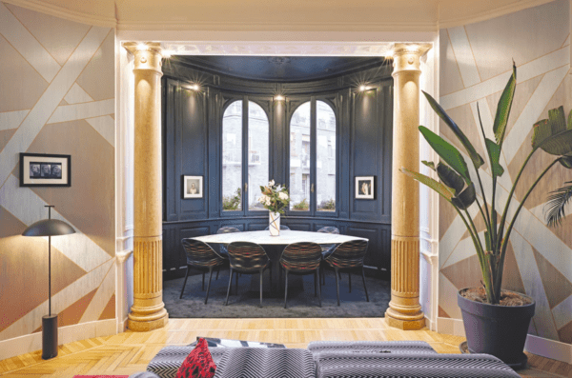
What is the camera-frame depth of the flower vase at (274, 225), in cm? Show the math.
Opposite edges: (274, 211), (274, 236)
Real span across the view ≈ 38.5 cm
Span in the image = 236 - 211 = 25 px
Focal length ≈ 340 px
Depth = focal length * real span / span in the image = 340 * 38.5 / 25 = 523.6 cm
